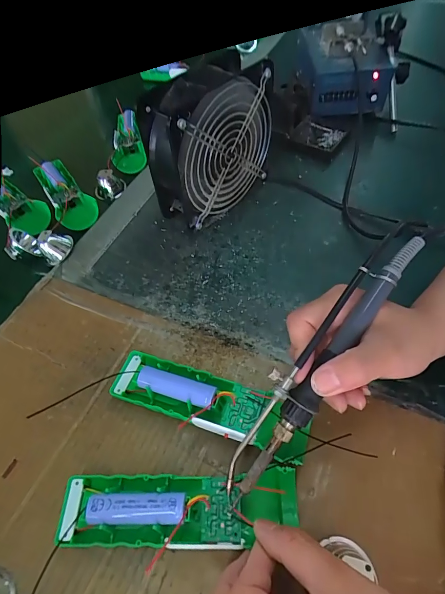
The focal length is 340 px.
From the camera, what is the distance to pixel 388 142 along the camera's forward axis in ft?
1.512

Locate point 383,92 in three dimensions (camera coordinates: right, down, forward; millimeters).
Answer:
(213, -271, 454)

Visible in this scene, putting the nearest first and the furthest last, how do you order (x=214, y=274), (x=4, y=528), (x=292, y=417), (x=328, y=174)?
1. (x=292, y=417)
2. (x=4, y=528)
3. (x=214, y=274)
4. (x=328, y=174)

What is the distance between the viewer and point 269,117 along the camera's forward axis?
0.347m

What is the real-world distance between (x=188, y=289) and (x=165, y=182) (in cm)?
11.2

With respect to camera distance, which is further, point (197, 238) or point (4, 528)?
point (197, 238)

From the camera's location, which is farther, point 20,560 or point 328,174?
point 328,174

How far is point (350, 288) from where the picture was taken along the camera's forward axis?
223 mm

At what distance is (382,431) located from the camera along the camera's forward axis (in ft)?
0.887

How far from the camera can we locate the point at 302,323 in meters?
0.229

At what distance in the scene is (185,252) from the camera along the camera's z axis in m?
0.388

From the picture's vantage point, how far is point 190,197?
347mm

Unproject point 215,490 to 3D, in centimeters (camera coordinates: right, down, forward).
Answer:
(-0.5, 13.0, 23.1)

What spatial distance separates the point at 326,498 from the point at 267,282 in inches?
7.91

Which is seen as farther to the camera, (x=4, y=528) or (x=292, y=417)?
(x=4, y=528)

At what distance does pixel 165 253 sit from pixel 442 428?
1.001ft

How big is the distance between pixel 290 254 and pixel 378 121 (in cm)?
24.1

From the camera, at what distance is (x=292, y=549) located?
0.186 metres

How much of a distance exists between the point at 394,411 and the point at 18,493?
298mm

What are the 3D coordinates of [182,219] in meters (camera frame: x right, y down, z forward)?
(-0.047, -0.092, 0.405)

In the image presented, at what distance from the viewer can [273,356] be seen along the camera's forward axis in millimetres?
316

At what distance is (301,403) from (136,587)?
160mm

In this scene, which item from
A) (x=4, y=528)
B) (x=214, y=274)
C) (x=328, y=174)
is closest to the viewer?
(x=4, y=528)
